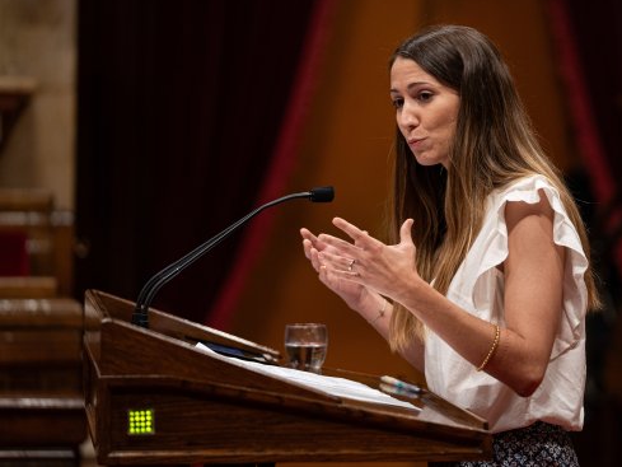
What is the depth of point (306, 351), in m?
5.000
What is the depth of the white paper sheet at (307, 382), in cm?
436.7
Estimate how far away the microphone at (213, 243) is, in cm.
444.9
